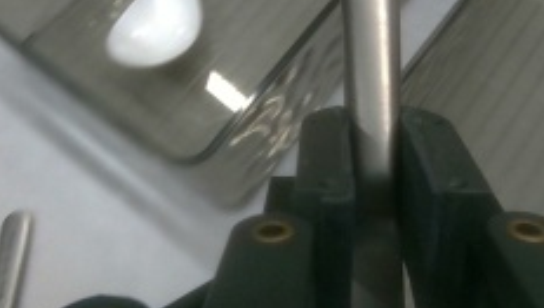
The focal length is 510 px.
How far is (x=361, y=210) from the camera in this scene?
0.088 metres

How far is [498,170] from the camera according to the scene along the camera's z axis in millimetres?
227

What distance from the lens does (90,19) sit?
11.03 inches

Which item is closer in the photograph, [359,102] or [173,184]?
[359,102]

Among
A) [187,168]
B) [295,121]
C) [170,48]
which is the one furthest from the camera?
[170,48]

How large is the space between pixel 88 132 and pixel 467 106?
18.5 centimetres

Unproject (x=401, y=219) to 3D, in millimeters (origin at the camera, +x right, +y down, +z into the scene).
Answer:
(22, 11, 88)

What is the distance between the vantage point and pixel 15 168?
10.14 inches

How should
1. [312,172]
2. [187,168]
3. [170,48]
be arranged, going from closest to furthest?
[312,172], [187,168], [170,48]

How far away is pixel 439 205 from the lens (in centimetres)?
6.9

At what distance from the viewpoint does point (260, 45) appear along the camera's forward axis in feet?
0.861

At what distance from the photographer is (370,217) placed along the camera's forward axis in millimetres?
88

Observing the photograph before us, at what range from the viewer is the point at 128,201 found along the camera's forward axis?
9.67 inches

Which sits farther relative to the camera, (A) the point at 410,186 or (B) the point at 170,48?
(B) the point at 170,48

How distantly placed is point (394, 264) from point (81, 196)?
19.5 centimetres

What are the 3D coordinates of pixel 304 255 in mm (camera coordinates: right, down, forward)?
(4, 12, 64)

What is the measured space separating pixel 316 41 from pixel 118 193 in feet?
0.399

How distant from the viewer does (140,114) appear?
0.259 meters

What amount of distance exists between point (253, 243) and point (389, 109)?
3.3 cm

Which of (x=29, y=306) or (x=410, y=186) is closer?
(x=410, y=186)

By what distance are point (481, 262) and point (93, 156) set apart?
0.718ft

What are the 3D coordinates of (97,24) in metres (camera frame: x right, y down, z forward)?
(-0.092, -0.069, 0.278)

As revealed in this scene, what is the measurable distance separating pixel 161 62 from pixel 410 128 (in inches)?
6.93
